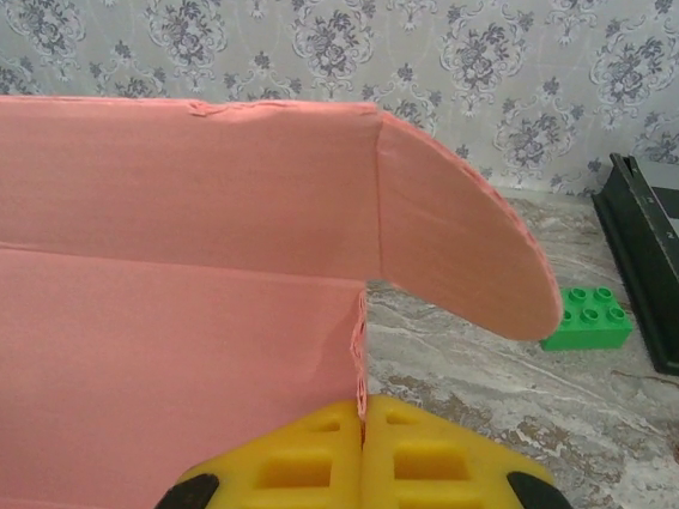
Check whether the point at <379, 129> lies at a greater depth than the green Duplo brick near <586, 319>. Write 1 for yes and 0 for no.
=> 0
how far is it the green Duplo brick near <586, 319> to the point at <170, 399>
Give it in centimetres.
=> About 23.1 cm apart.
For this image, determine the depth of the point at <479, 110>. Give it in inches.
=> It's roughly 15.0 in from the lens.
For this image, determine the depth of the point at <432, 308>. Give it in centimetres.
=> I'd estimate 29.1 cm.
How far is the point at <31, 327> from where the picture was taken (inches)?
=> 4.3 in from the camera.
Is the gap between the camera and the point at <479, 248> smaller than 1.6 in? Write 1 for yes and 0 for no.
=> 0
